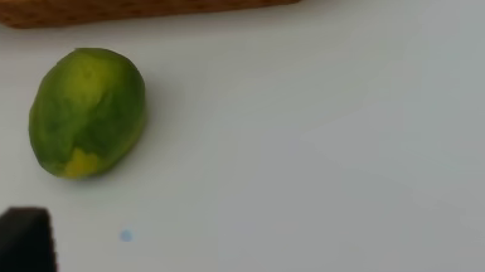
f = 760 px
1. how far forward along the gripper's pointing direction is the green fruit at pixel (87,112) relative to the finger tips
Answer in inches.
roughly 11.3 inches
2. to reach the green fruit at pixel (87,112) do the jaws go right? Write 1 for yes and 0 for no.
0
